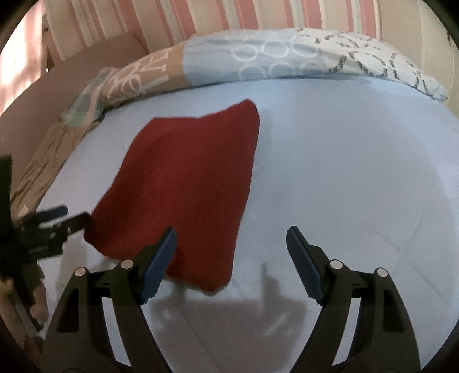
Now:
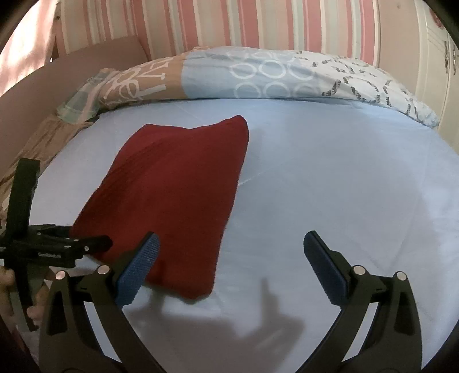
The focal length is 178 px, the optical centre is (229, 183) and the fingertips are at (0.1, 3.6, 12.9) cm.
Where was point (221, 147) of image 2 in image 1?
[233, 135]
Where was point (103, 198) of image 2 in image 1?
[116, 198]
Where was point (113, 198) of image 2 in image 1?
[127, 198]
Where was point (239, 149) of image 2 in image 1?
[251, 134]
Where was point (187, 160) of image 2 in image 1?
[200, 152]
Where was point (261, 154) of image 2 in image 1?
[272, 137]
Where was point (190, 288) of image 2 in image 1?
[211, 280]
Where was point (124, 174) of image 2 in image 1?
[134, 171]
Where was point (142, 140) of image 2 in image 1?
[150, 135]
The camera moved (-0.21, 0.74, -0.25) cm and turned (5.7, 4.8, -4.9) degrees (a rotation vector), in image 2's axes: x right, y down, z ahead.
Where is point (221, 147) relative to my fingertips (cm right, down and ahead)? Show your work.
Same point in image 1: (233, 135)
Lens distortion: small
Without the rotation = (233, 135) rotated by (-5.7, -4.8, 4.9) degrees = (221, 153)
Shift in y = 153 - 147 = 6 px, too small to triangulate
Estimated depth ≈ 23.4 cm
Right of the camera = (x - centre x) · depth / focal length = (221 - 229) · 23.4 / 178 = -1.1 cm
Down from the camera = (y - centre y) · depth / focal length = (147 - 183) · 23.4 / 178 = -4.7 cm
From the fingertips = (right, down, depth) - fingertips = (-1.1, -4.7, 23.4) - (0.1, 3.6, 12.9) = (-1.2, -8.3, 10.5) cm
Would the fingertips close on that exact spot? no
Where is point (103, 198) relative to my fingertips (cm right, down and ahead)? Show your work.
Same point in image 1: (116, 198)
Lens distortion: too large to triangulate
Estimated depth ≈ 19.6 cm
Right of the camera ≈ -17.1 cm
Down from the camera ≈ 1.9 cm
From the fingertips = (right, down, depth) - fingertips = (-17.1, 1.9, 19.6) - (0.1, 3.6, 12.9) = (-17.2, -1.7, 6.7) cm
Would the fingertips close on that exact spot? no
